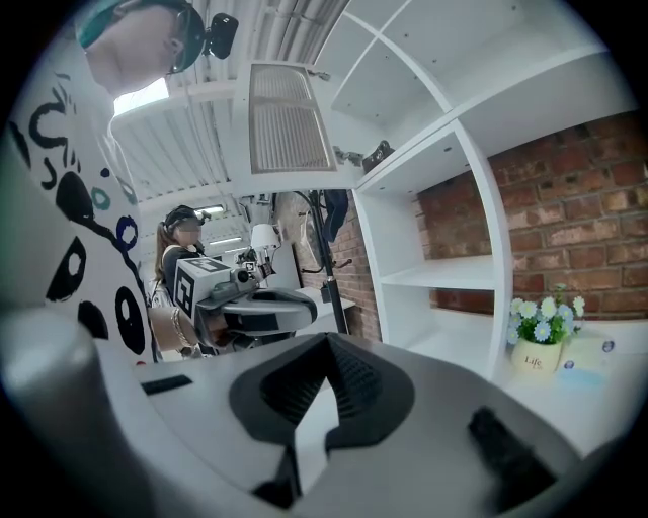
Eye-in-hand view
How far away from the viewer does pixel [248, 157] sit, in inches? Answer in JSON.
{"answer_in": 11.5}

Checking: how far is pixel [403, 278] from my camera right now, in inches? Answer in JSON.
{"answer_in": 13.1}

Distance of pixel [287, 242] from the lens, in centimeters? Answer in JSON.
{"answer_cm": 251.5}

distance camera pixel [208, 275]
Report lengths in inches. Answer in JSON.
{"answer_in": 6.2}

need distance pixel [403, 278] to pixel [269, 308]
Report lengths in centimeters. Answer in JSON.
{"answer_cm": 30.2}

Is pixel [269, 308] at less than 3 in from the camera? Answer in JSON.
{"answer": false}

